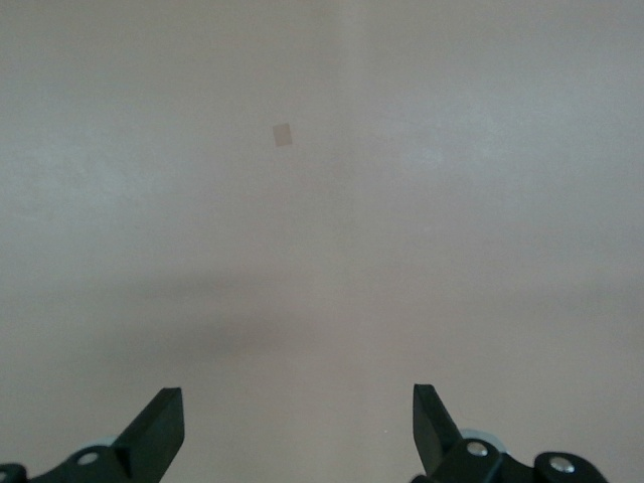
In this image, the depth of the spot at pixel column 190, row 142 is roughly 547mm.
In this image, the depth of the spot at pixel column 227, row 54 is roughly 530mm.
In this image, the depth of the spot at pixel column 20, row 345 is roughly 588mm.
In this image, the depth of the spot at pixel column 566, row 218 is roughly 557mm.
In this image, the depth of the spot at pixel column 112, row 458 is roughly 105mm.
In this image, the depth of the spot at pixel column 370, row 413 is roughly 601mm.
